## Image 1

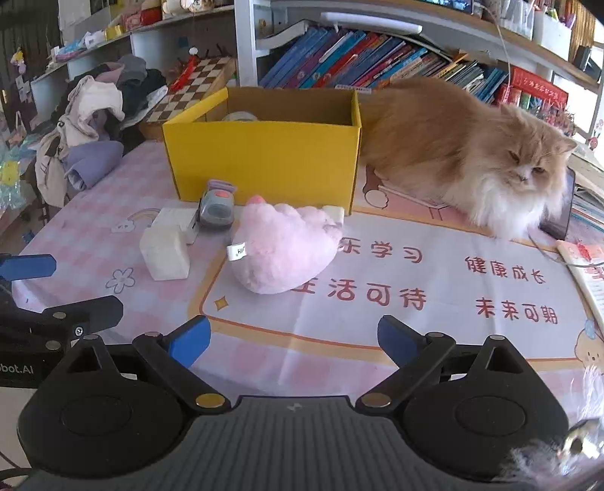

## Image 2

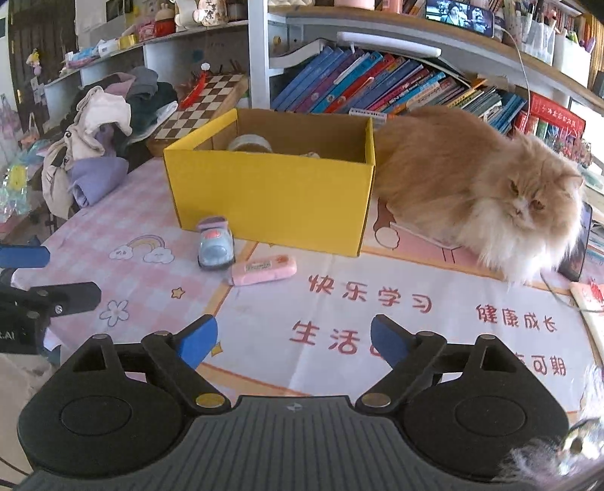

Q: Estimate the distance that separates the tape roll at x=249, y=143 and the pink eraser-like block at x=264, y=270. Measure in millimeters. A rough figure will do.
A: 207 mm.
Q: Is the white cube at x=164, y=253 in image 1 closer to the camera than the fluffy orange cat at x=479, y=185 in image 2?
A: Yes.
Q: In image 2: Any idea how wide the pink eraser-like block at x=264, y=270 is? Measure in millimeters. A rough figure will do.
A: 26 mm.
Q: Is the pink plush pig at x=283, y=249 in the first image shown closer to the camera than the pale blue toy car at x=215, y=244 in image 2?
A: Yes.
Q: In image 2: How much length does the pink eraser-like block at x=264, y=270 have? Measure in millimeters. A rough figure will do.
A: 69 mm.
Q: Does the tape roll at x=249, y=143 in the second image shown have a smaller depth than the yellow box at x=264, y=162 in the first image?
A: No.
